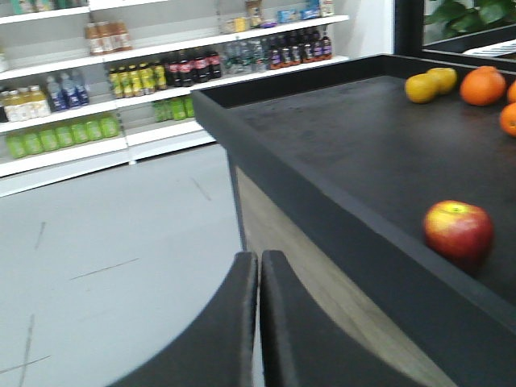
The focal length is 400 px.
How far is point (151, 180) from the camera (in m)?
2.579
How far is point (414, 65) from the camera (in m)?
1.318
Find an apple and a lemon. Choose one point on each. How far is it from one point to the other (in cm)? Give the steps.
Apple: at (459, 230), depth: about 46.2 cm
Lemon: at (422, 88), depth: about 109.1 cm
Offset across the image: about 38.0 cm
Depth offset = 109.1 - 46.2 = 62.9 cm
Total distance = sqrt(offset across the image^2 + depth offset^2) = sqrt(38.0^2 + 62.9^2) = 73.5 cm
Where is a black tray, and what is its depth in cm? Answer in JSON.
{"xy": [353, 159], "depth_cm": 83.7}
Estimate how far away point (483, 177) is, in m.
0.702
